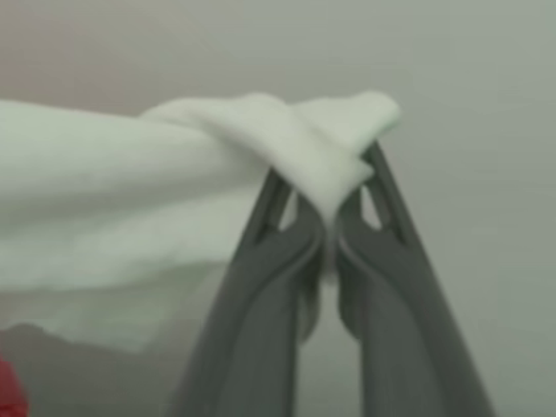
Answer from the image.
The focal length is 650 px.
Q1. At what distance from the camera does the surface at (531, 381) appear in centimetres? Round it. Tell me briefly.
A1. It's about 44 centimeters away.

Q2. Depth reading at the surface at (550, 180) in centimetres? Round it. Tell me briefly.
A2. 34 centimeters.

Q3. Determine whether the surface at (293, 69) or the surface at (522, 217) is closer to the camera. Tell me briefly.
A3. The surface at (293, 69).

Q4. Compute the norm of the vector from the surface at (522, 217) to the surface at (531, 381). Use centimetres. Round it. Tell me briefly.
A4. Approximately 14 centimeters.

